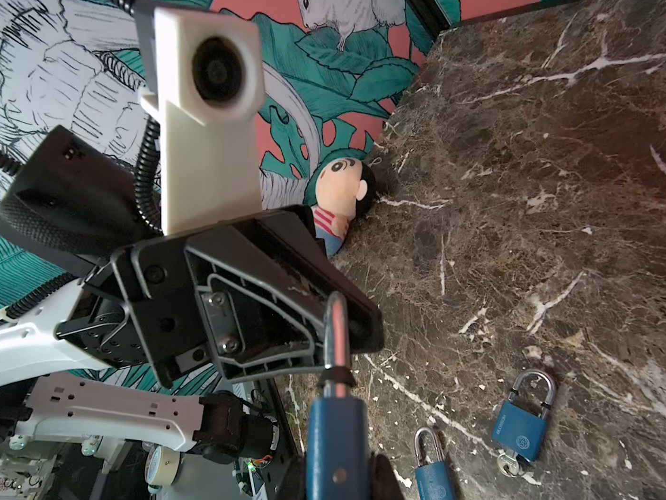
What length does the padlock located at <519, 430> have?

2.9 in.

How far is the padlock located at <519, 430> from where the picture was taken?

I'd say 11.0 in.

